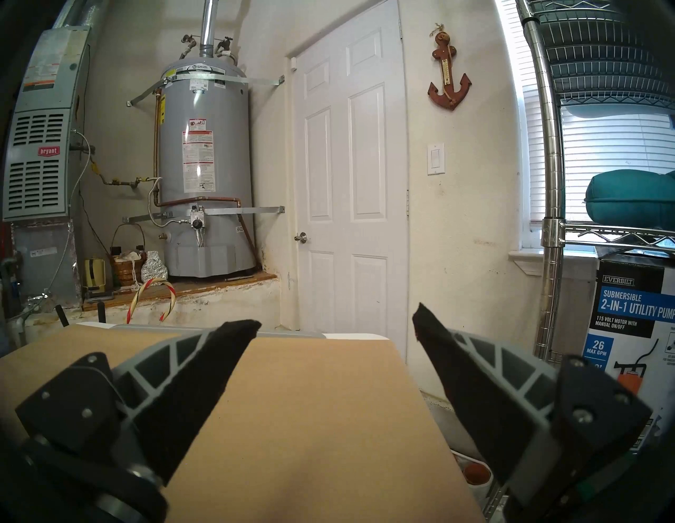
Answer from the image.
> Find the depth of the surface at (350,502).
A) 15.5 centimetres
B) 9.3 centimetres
A) 15.5 centimetres
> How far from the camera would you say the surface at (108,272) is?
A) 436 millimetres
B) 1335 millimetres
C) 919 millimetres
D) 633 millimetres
B) 1335 millimetres
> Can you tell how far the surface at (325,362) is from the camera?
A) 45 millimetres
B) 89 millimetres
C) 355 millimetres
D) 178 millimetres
C) 355 millimetres
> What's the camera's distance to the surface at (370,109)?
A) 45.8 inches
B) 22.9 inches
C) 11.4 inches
A) 45.8 inches
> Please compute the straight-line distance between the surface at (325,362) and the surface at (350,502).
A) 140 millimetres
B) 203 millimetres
B) 203 millimetres
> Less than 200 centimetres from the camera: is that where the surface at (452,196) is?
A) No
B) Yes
B) Yes
